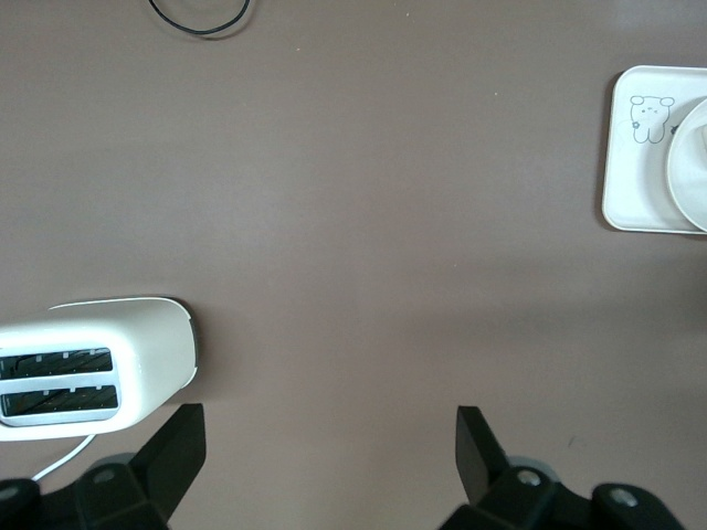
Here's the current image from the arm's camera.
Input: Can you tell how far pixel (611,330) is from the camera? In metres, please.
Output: Somewhere near 0.613m.
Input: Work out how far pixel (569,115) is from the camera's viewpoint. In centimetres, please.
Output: I'd say 58.8cm.
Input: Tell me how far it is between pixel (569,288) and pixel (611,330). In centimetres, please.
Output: They're about 8.8cm apart.
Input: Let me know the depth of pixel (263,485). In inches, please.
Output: Somewhere near 25.0in.
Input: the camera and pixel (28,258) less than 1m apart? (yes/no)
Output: Yes.
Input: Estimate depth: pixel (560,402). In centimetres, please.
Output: Approximately 62.2cm.
